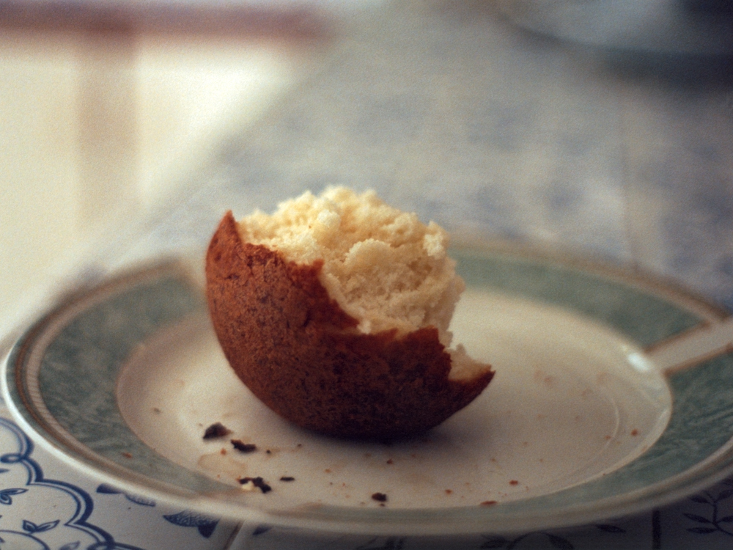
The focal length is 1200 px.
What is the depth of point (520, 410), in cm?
29.8
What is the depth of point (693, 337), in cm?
31.8
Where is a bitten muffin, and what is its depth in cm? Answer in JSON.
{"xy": [342, 315], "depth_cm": 26.4}
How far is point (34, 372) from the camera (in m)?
0.278
